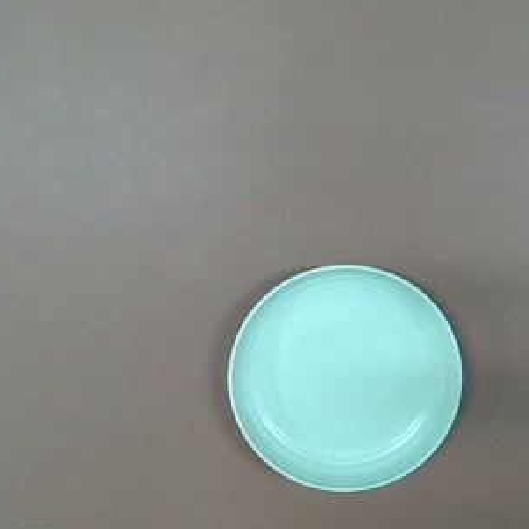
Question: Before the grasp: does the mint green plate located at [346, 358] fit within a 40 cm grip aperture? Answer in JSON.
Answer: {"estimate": true}

